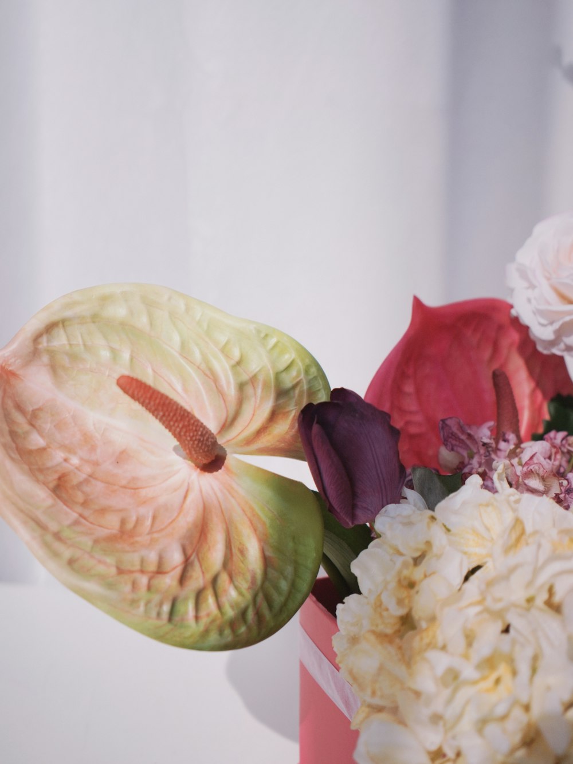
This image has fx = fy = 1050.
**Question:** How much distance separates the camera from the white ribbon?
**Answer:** 48.1 centimeters

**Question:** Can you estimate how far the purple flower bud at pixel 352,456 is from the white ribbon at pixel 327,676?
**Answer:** 11.0 centimeters

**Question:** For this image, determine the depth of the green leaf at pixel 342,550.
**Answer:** 48.2 centimeters

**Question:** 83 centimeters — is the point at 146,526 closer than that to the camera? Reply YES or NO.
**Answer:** YES

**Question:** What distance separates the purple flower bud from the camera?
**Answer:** 44.7 centimeters

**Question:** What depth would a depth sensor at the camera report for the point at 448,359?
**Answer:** 60.2 centimeters

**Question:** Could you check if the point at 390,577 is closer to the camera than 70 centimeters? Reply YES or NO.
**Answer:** YES

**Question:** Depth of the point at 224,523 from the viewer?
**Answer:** 44.7 centimeters

